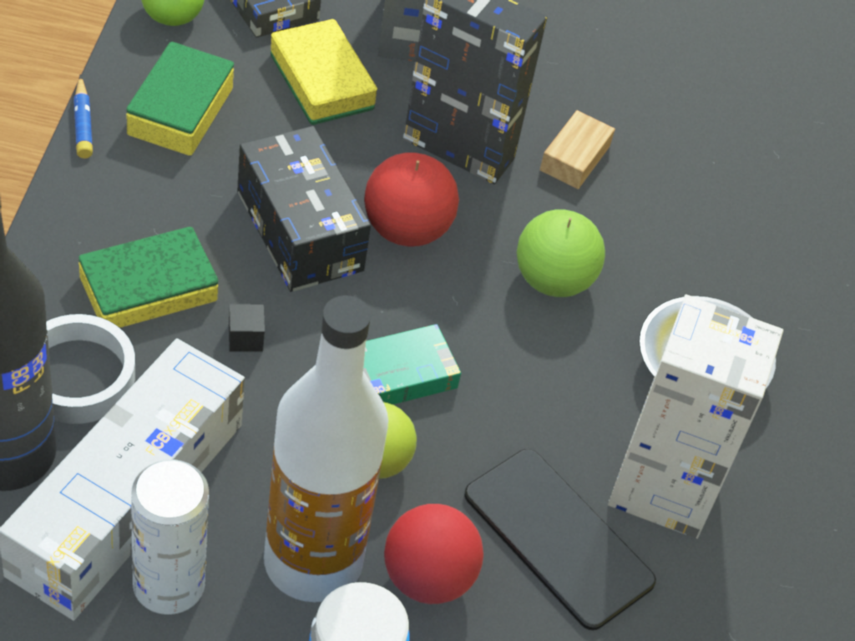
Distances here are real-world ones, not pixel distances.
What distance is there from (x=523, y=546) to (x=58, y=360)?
1.332 feet

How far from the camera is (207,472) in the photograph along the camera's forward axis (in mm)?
1375

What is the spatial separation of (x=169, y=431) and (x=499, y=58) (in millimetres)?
438

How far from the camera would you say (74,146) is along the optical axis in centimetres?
157.2

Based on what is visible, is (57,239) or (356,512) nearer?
(356,512)

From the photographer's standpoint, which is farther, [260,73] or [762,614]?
[260,73]

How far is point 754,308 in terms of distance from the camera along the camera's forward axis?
155.0cm

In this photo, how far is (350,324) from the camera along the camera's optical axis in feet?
3.610

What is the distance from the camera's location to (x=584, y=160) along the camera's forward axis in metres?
1.603

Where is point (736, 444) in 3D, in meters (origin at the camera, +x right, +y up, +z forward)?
(0.227, -0.091, 1.289)

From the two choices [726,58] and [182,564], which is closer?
[182,564]

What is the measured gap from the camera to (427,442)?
141.8 cm

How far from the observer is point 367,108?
163.9 cm

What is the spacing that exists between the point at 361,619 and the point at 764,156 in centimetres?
70.4

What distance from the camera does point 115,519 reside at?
1.262 m

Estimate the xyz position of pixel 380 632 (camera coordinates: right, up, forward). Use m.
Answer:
(-0.032, -0.211, 1.185)

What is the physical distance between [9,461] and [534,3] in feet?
2.467
